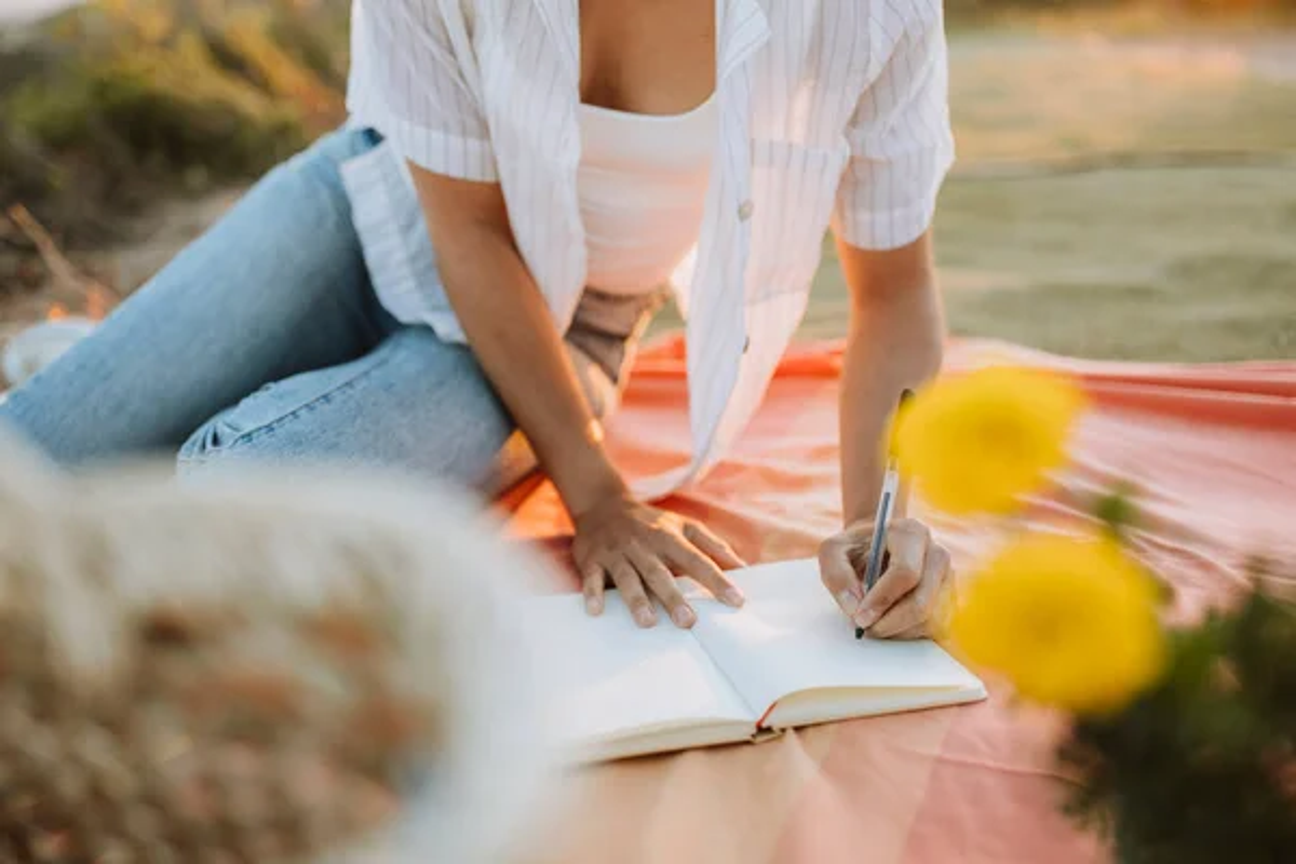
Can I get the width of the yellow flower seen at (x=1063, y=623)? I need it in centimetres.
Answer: 7 centimetres
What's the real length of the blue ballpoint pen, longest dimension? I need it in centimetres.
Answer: 13 centimetres
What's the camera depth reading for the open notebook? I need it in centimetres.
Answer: 116 centimetres
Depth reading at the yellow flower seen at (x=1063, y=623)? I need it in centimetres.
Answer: 64 centimetres
